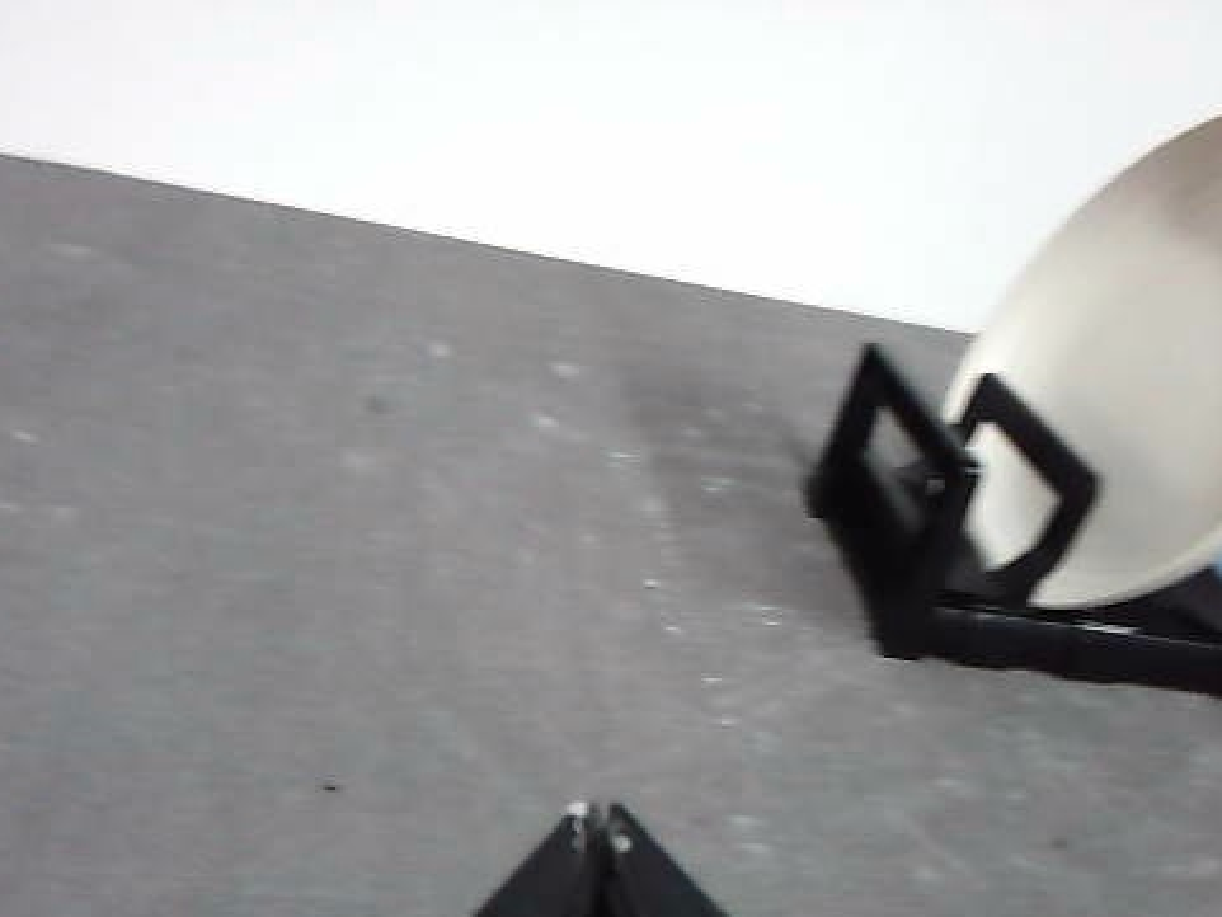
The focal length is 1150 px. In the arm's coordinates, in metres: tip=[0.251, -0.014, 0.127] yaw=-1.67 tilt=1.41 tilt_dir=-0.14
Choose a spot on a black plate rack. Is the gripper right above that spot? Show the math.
Black plate rack: at (961, 519)
Where the gripper would land: below the picture
Error right in the picture ~ 0.147 m
Error up in the picture ~ 0.271 m
Picture right, in the arm's axes = (cos(yaw), sin(yaw)) = (cos(-1.67), sin(-1.67)) = (-0.099, -0.995)
Picture up, in the arm's axes = (-sin(yaw), cos(yaw)) = (0.995, -0.099)
Move = error right * picture right + error up * picture up = 0.147 * (-0.099, -0.995) + 0.271 * (0.995, -0.099) = (0.255, -0.173) m
Target = tip + move = (0.251, -0.014) + (0.255, -0.173) = (0.506, -0.187) m
Distance to move = sqrt(0.255**2 + (-0.173)**2) = 0.308 m
Lined up (within 0.02 m)? 0.308 >= 0.02, so no
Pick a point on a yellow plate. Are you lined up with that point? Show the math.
Yellow plate: at (1177, 356)
Where the gripper would land: below the picture
Error right in the picture ~ 0.235 m
Error up in the picture ~ 0.345 m
Picture right, in the arm's axes = (cos(yaw), sin(yaw)) = (cos(-1.67), sin(-1.67)) = (-0.099, -0.995)
Picture up, in the arm's axes = (-sin(yaw), cos(yaw)) = (0.995, -0.099)
Move = error right * picture right + error up * picture up = 0.235 * (-0.099, -0.995) + 0.345 * (0.995, -0.099) = (0.320, -0.268) m
Target = tip + move = (0.251, -0.014) + (0.320, -0.268) = (0.571, -0.282) m
Distance to move = sqrt(0.320**2 + (-0.268)**2) = 0.417 m
Lined up (within 0.02 m)? 0.417 >= 0.02, so no
